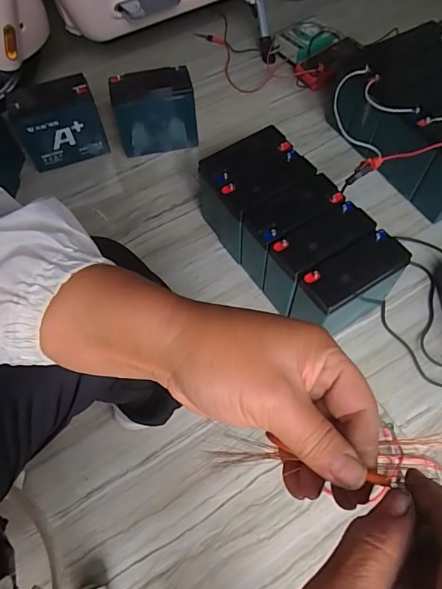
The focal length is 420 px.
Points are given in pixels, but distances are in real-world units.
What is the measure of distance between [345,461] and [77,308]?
6.27 inches

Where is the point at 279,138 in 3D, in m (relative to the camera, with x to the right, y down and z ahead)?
(0.113, -0.305, 0.824)

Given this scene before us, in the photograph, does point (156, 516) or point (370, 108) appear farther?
point (370, 108)

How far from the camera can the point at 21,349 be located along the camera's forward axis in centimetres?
25.1

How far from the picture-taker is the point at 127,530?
2.171ft

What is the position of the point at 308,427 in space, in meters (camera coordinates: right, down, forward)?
(0.041, 0.063, 0.199)

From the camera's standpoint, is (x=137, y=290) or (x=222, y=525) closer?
(x=137, y=290)

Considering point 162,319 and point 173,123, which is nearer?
point 162,319

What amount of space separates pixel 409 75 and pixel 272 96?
0.364 m

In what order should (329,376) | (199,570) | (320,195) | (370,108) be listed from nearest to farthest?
(329,376) → (199,570) → (320,195) → (370,108)

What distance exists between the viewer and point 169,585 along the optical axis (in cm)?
62.5

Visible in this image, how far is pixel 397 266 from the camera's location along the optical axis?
2.274 ft

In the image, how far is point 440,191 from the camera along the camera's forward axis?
89.6cm

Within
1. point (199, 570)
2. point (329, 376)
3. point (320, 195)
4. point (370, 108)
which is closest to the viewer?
point (329, 376)

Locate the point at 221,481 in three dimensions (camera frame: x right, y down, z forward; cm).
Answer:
(0.1, 30.7, 69.2)

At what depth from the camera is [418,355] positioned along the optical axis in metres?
0.779

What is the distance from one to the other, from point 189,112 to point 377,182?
466 mm

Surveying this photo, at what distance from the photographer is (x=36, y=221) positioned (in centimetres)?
25.3

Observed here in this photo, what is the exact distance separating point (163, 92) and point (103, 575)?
91.1 cm

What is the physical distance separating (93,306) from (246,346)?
8.9cm

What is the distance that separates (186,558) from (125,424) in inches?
8.96

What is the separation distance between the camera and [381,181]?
98.3 cm

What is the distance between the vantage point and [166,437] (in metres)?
0.722
